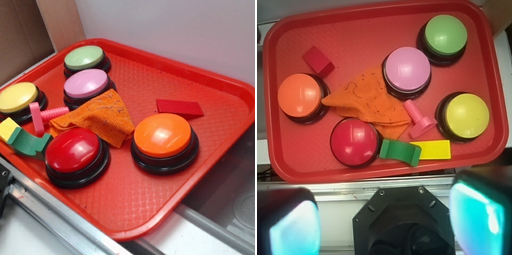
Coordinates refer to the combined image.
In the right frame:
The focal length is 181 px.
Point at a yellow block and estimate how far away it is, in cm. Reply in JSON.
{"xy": [434, 149], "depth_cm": 29.2}
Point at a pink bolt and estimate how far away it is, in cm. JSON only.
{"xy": [418, 118], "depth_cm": 28.5}
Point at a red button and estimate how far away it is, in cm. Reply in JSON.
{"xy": [354, 141], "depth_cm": 27.0}
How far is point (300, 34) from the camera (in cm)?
31.4
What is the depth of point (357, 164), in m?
0.28
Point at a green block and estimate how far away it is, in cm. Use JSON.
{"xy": [401, 150], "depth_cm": 27.9}
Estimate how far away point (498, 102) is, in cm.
30.2
